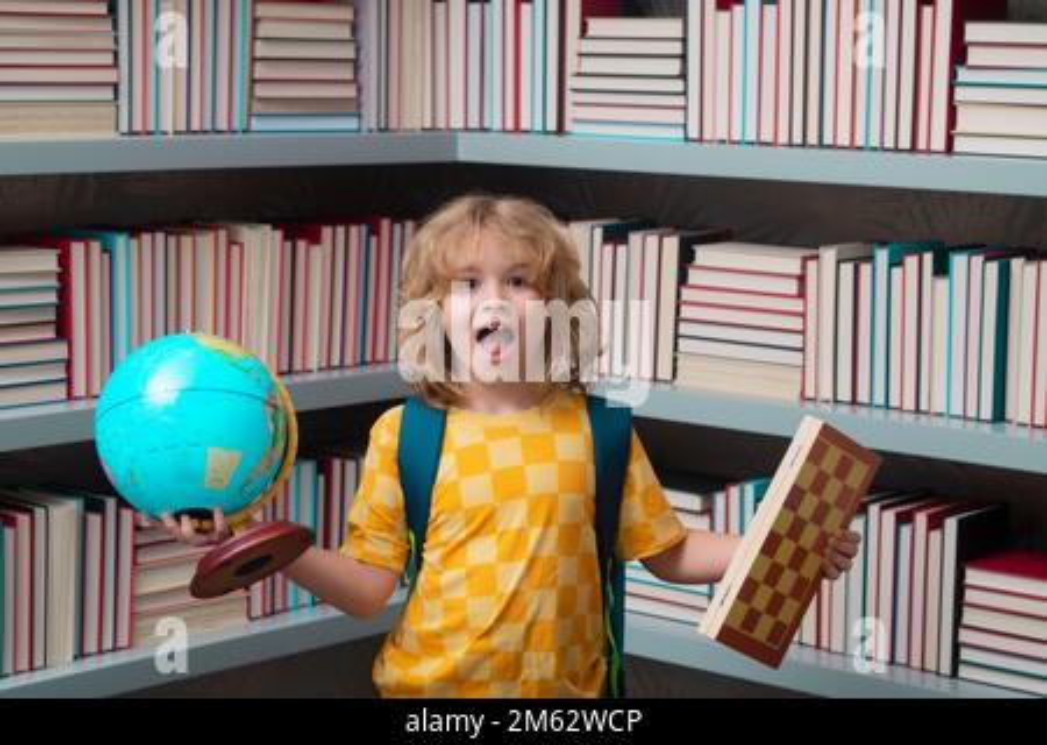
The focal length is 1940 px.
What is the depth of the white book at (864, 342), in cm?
331.2
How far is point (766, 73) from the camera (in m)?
3.36
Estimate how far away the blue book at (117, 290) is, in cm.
333.2
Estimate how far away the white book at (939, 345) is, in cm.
322.7
